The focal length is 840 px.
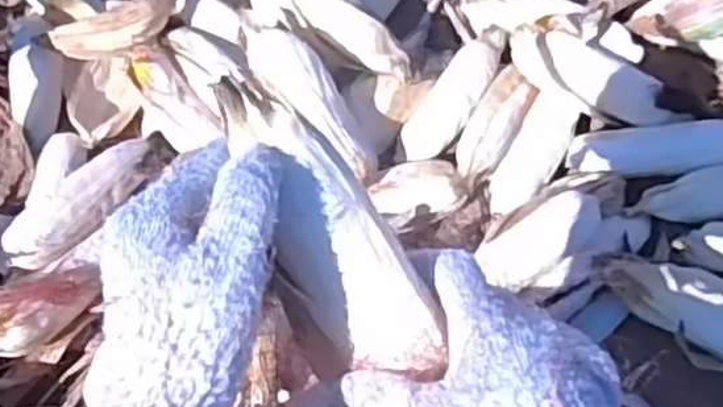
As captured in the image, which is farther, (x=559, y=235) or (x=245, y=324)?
(x=559, y=235)

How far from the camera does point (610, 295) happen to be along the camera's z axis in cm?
87.2

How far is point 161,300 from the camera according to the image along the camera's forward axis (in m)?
0.31

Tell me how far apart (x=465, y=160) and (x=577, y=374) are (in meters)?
0.54

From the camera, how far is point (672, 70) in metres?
1.02

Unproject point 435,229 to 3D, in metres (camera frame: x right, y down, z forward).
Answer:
(0.075, 0.029, 0.917)

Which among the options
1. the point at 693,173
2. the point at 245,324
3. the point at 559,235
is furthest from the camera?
the point at 693,173

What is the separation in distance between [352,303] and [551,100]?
2.022ft

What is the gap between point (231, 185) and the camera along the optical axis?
326 mm

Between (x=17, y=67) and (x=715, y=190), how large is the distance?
2.473 feet

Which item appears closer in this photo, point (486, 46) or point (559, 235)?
point (559, 235)

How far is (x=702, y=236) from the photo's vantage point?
0.88m

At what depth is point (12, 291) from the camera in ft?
2.46

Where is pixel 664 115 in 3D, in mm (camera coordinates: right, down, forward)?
(312, -91, 934)

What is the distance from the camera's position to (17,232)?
786mm

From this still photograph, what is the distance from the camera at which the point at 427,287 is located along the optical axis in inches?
15.83

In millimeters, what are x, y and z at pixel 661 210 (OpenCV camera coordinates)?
(304, 9, 912)

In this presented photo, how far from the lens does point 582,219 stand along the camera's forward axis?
84.3 cm

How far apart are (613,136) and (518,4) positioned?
0.19 m

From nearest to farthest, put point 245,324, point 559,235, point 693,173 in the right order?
point 245,324 → point 559,235 → point 693,173

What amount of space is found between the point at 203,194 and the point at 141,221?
2.9cm

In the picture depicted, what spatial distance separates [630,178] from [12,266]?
0.64 metres
